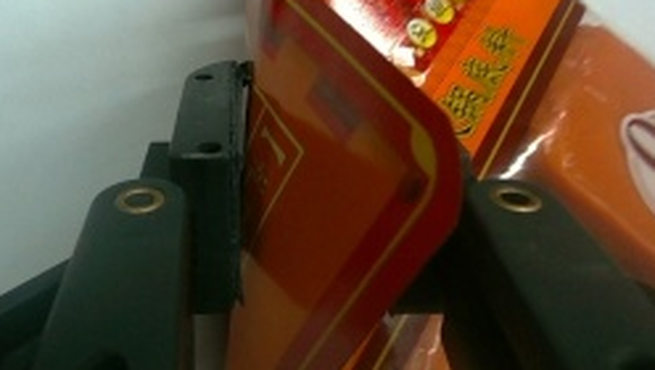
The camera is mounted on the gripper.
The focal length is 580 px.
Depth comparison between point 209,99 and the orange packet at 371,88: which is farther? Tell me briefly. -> Point 209,99 sits farther back.
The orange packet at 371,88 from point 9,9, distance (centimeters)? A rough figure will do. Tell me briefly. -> 8cm or so.
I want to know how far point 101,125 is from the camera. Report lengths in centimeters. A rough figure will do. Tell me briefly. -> Around 11cm.
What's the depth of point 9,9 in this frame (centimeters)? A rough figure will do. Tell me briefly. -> About 11cm from the camera.
